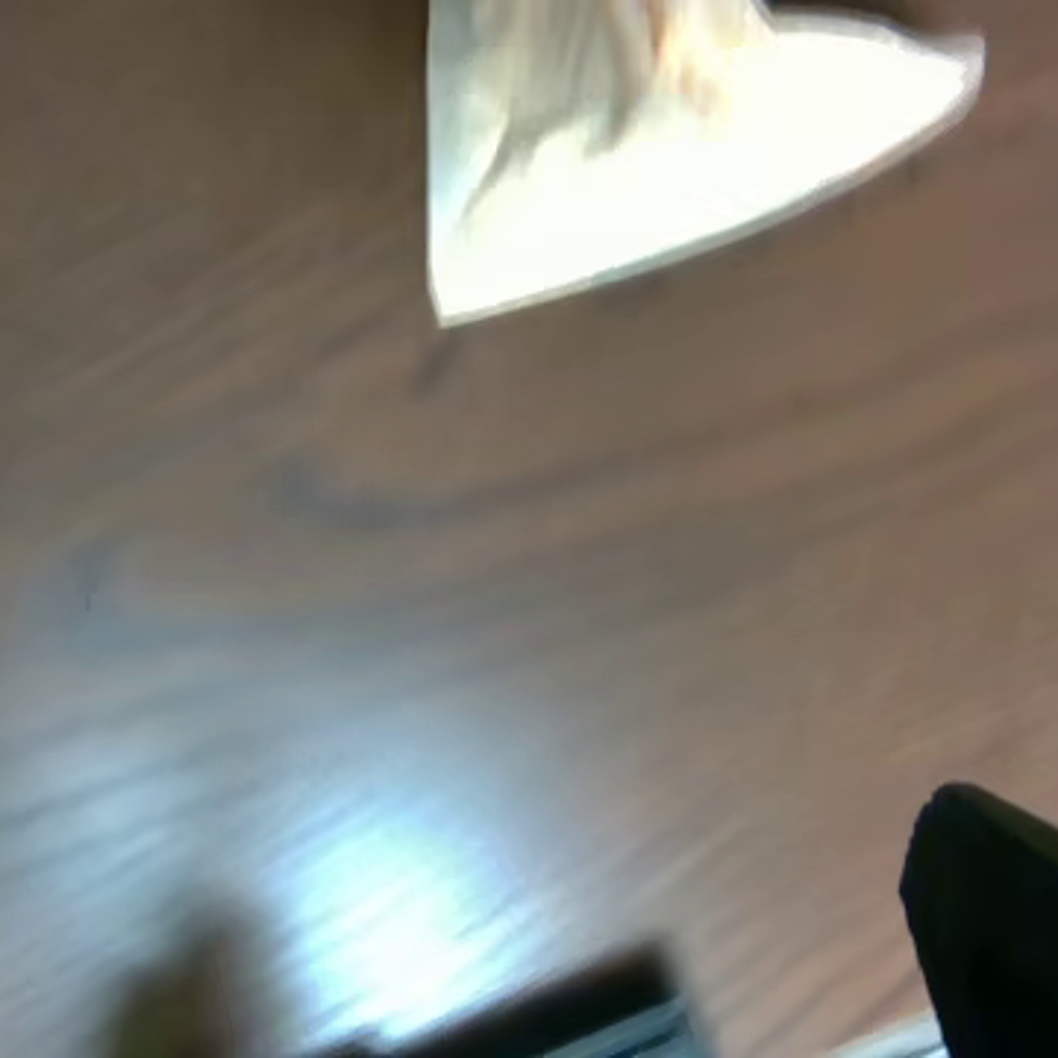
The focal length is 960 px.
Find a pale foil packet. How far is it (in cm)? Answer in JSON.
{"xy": [648, 121], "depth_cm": 23.9}
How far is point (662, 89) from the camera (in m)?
0.235
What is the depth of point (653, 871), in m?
0.315
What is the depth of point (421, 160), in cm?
27.7
